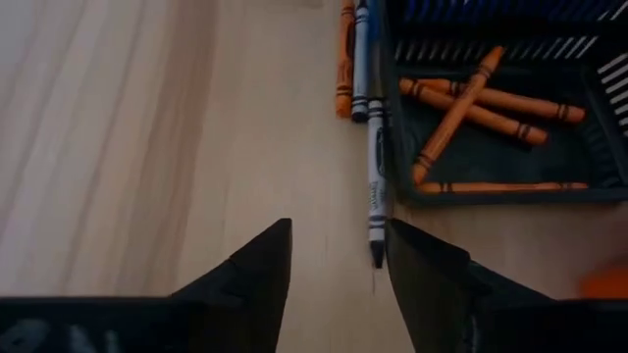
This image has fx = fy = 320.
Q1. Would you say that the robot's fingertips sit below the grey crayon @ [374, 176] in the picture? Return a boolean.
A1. True.

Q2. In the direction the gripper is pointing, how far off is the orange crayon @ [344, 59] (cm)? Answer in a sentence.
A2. Counting only the direction the gripper points, the orange crayon @ [344, 59] is ahead of the jaw tips by 10.0 centimeters.

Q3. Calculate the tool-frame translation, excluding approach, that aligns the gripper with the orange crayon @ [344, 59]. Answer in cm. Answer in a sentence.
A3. The alignment correction needed for the orange crayon @ [344, 59] in the gripper's frame is 0.6 centimeters to the right and 5.8 centimeters up.

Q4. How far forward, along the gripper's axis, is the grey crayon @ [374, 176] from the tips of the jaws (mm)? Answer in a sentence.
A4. The approach depth from the fingertips to the grey crayon @ [374, 176] is about 53 millimeters.

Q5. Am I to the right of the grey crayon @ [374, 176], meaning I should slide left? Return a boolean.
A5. false

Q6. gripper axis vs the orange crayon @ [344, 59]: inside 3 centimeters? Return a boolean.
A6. false

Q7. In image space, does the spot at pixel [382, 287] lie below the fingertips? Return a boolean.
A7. True.

